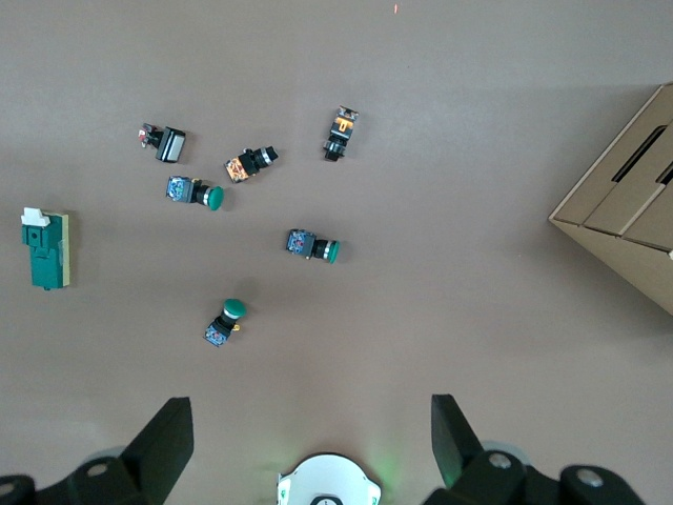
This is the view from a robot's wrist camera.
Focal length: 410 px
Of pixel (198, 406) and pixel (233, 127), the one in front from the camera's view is pixel (233, 127).
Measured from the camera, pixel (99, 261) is 0.68 m away.
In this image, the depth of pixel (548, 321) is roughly 0.67 m.
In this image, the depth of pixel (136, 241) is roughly 0.67 m.
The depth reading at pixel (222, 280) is 0.68 m.
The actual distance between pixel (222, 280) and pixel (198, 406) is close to 0.25 m.
